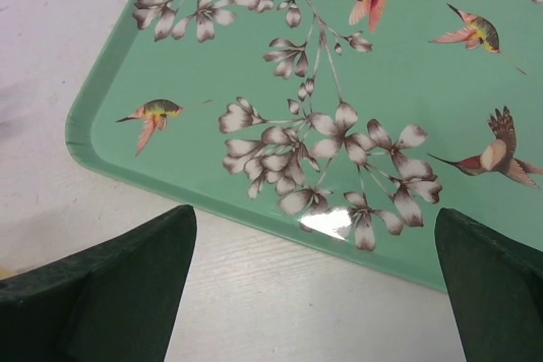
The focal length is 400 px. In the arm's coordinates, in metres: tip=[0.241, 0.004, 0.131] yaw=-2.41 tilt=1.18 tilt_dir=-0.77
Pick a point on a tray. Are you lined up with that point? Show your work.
Tray: pixel (303, 102)
Going straight down, the gripper lands at: (349, 252)
Error right in the picture ~ -0.034 m
Error up in the picture ~ 0.116 m
Picture right, in the arm's axes = (cos(yaw), sin(yaw)) = (cos(-2.41), sin(-2.41)) = (-0.744, -0.668)
Picture up, in the arm's axes = (-sin(yaw), cos(yaw)) = (0.668, -0.744)
Move = error right * picture right + error up * picture up = -0.034 * (-0.744, -0.668) + 0.116 * (0.668, -0.744) = (0.103, -0.064) m
New position = tip + move = (0.241, 0.004) + (0.103, -0.064) = (0.344, -0.060) m
Distance to move = sqrt(0.103**2 + (-0.064)**2) = 0.121 m
Lined up (within 0.02 m)? 0.121 >= 0.02, so no
